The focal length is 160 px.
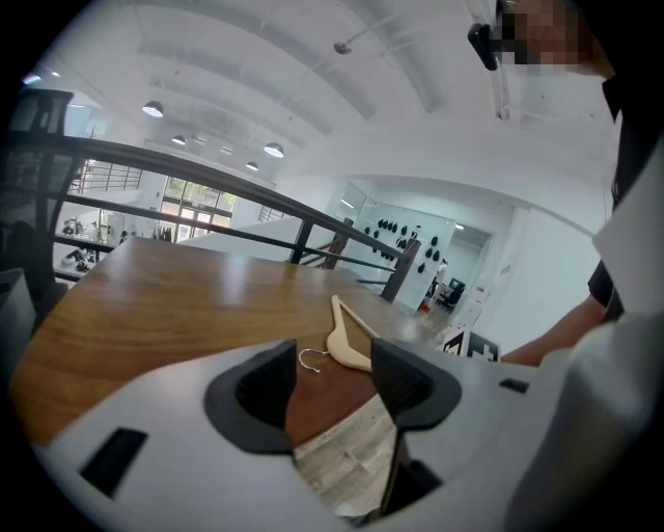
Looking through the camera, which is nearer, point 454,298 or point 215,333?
point 215,333

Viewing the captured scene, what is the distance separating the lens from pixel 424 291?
3451 millimetres

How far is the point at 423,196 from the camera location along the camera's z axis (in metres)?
3.35

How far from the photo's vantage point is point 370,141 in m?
2.65

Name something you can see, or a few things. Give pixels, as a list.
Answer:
- hanger (337, 344)

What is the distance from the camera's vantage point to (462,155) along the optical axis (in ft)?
4.83

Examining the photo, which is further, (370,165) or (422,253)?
(422,253)

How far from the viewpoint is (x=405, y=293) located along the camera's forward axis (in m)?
3.81

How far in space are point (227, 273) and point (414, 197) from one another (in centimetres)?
444.1

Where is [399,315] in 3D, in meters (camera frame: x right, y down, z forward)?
(0.277, 0.213, 0.599)

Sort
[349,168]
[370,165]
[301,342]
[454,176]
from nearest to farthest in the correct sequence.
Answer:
[301,342], [454,176], [370,165], [349,168]

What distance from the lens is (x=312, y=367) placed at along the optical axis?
0.23 m

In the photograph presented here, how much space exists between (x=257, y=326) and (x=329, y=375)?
0.15 metres

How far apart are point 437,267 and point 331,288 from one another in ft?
12.04

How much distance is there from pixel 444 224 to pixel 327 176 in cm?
314.4

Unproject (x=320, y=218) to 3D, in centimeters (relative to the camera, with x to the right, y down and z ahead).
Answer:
(-7.4, -26.2, 88.4)

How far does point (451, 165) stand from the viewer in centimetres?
158.9

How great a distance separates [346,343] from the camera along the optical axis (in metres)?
0.31
